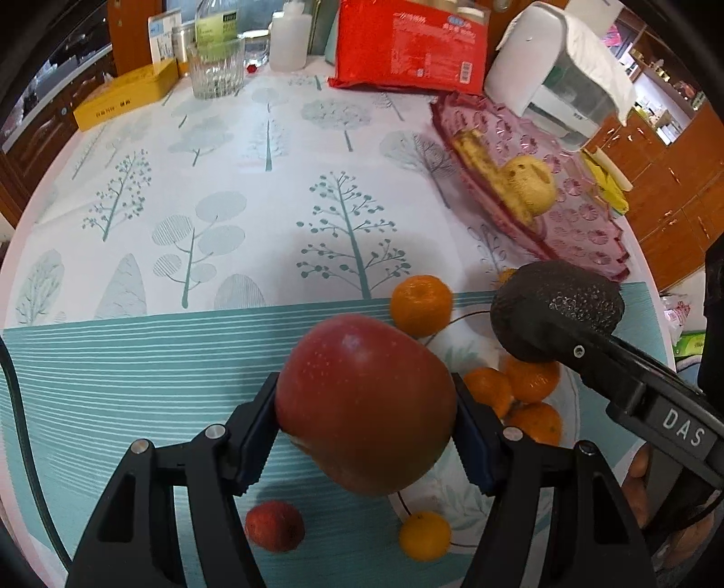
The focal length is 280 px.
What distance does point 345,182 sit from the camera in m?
0.23

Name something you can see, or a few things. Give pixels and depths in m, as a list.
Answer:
- lychee (273, 524): 0.103 m

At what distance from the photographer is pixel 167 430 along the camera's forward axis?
13.1 centimetres

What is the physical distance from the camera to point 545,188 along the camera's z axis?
8.50 inches

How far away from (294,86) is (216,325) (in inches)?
13.64

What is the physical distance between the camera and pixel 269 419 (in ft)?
0.30

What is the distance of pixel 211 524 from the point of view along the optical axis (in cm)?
4.1

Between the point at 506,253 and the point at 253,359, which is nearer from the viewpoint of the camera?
the point at 253,359

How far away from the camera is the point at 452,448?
0.16 m

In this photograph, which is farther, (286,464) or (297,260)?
(297,260)

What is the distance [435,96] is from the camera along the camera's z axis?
358 millimetres

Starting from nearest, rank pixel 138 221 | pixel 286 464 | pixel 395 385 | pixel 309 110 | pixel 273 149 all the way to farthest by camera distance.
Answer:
pixel 395 385 → pixel 286 464 → pixel 138 221 → pixel 273 149 → pixel 309 110

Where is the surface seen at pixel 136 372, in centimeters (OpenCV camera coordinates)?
(-15.0, 4.4, 13.8)

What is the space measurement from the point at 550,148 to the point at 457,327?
31.5cm

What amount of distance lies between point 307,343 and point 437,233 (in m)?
0.18

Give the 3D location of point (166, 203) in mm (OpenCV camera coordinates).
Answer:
(-169, -90, 187)

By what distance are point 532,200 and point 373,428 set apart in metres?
0.26

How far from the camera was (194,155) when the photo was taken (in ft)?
0.70
